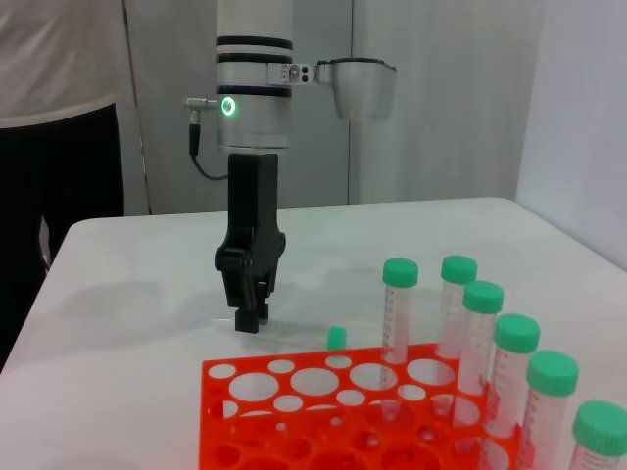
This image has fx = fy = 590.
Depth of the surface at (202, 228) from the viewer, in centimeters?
approx. 73.3 centimeters
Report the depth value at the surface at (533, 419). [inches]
approx. 11.5 inches
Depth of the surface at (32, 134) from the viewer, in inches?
approx. 41.8 inches
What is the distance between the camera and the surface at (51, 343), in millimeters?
approx. 497 millimeters
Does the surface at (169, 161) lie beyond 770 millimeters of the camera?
yes
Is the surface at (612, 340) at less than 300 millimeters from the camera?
no
